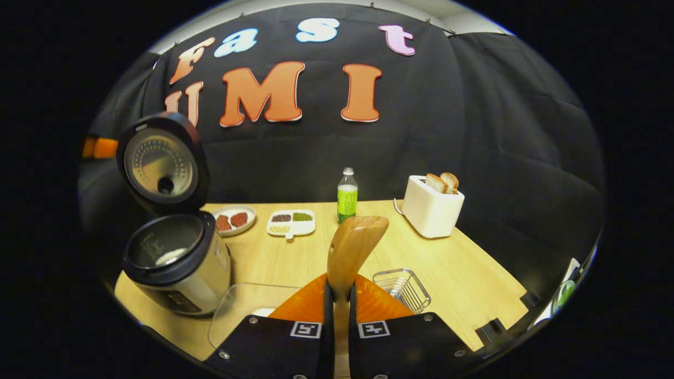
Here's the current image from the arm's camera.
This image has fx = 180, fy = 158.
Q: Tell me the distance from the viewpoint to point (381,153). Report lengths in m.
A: Measured from the camera, point (381,153) is 0.719 m away.
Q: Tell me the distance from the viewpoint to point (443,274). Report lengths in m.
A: Measured from the camera, point (443,274) is 0.316 m away.
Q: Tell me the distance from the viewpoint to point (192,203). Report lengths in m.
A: Measured from the camera, point (192,203) is 0.276 m away.
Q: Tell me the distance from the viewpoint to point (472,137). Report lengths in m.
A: Measured from the camera, point (472,137) is 0.647 m away.
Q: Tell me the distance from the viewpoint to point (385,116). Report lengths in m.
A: Measured from the camera, point (385,116) is 0.659 m away.
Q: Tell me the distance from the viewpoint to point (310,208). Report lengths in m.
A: Measured from the camera, point (310,208) is 0.689 m away.
